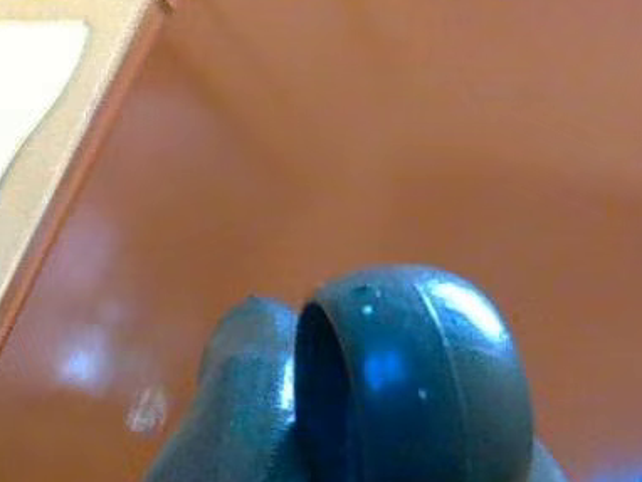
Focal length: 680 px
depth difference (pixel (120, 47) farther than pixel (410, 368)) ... 92.7 cm.
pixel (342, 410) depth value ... 5.9 cm.
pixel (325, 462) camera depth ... 6.0 cm.
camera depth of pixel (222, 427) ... 6.2 cm.
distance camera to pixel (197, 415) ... 6.5 cm.
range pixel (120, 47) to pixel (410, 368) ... 101.5 cm.
